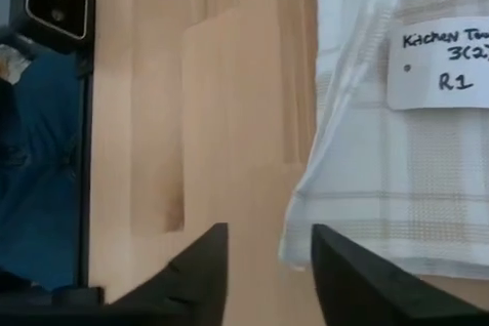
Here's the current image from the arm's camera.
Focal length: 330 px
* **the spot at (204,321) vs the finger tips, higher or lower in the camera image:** lower
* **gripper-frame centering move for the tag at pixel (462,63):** 7.8 cm right; 5.3 cm up
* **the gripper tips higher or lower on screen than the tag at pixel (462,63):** lower
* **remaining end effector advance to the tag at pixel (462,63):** 4.5 cm
